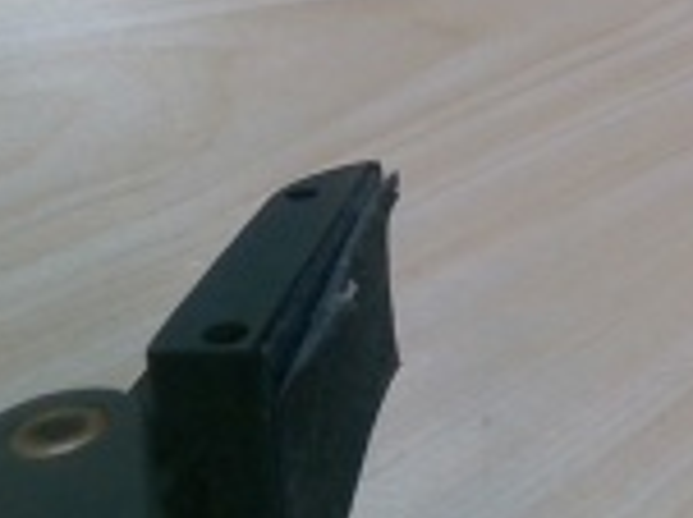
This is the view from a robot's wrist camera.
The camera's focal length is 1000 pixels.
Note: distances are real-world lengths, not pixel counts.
Question: I'm wondering how far the spot at pixel x=575, y=359 is from the spot at pixel x=227, y=405.
Answer: 11 cm

Question: What distance separates the spot at pixel x=594, y=89 from the spot at pixel x=351, y=103?
Answer: 6 cm

Question: Which one is more distant from the lens: the spot at pixel x=263, y=364 or the spot at pixel x=43, y=71?
Answer: the spot at pixel x=43, y=71

Question: which is nearer, the spot at pixel x=227, y=405 or the spot at pixel x=575, y=359
Answer: the spot at pixel x=227, y=405

Question: Depth to the spot at pixel x=383, y=61, please.
Answer: 22 cm

